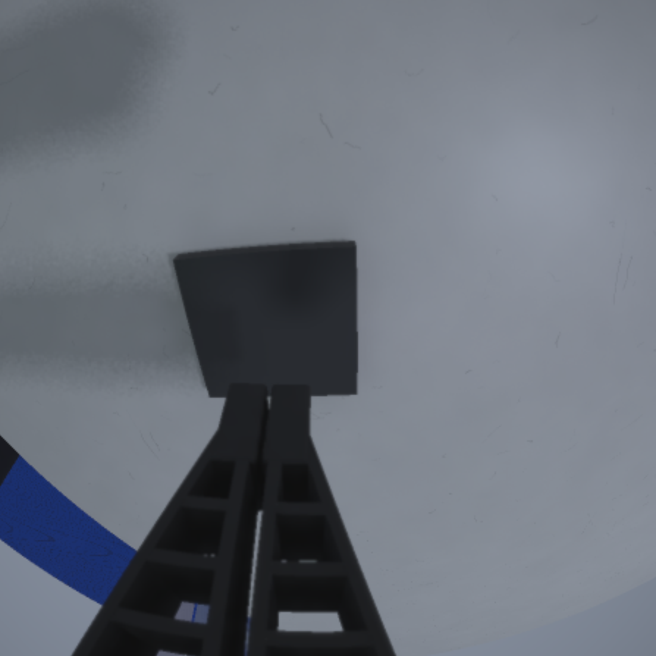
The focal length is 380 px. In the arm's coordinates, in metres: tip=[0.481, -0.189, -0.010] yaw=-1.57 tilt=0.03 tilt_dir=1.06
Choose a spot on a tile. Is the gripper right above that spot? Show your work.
Tile: at (273, 316)
Where the gripper would land: (284, 337)
Gap right in the picture ~ -0.003 m
Gap up in the picture ~ 0.008 m
Picture right, in the arm's axes = (cos(yaw), sin(yaw)) = (cos(-1.57), sin(-1.57)) = (0.001, -1.000)
Picture up, in the arm's axes = (-sin(yaw), cos(yaw)) = (1.000, 0.001)
Move = gap right * picture right + gap up * picture up = -0.003 * (0.001, -1.000) + 0.008 * (1.000, 0.001) = (0.008, 0.003) m
Target = tip + move = (0.481, -0.189) + (0.008, 0.003) = (0.489, -0.186) m
Distance to move = sqrt(0.008**2 + 0.003**2) = 0.009 m
Lined up (within 0.02 m)? 0.009 < 0.02, so yes
